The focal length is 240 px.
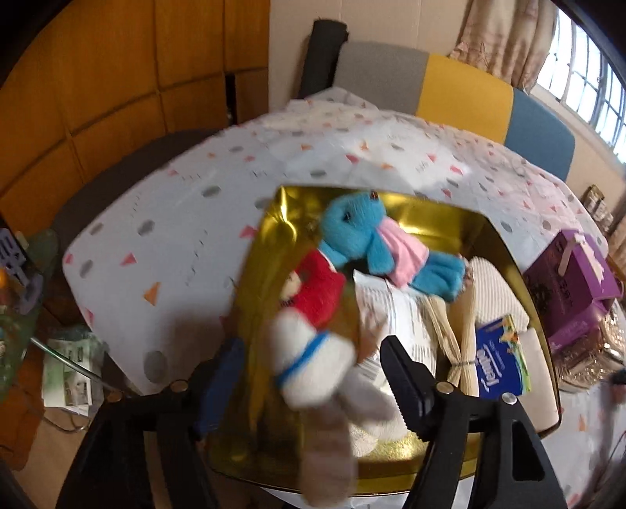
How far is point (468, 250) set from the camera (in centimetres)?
28.4

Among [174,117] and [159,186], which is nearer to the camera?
[159,186]

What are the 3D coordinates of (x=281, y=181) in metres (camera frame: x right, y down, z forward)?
(-0.046, -0.146, 0.361)

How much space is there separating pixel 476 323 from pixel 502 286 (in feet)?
0.18

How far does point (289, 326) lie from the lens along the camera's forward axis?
0.14 meters

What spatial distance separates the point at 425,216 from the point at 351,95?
2.700ft

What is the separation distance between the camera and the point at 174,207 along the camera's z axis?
0.32m

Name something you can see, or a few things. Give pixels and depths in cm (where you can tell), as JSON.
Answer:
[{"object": "gold tray", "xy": [270, 243], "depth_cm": 25.2}, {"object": "pink scarf", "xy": [404, 251], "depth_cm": 20.0}, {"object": "blue packet", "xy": [499, 364], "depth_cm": 14.0}, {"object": "red plush", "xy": [321, 290], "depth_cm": 18.6}, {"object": "glittery basket", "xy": [599, 352]}, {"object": "blue band", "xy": [303, 360]}]

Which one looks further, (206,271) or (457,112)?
(457,112)

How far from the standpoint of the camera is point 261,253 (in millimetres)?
221

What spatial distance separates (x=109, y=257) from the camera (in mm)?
252

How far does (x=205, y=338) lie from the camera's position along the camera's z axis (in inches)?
7.68

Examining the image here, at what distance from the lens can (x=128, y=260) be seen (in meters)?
0.25

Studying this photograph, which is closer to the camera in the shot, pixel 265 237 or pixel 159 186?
pixel 265 237

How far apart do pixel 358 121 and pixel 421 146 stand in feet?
0.60

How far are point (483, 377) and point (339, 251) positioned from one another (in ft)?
0.56

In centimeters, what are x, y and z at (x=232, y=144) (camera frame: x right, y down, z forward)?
(-18.3, -30.3, 48.3)

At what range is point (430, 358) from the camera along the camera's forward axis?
0.16 metres
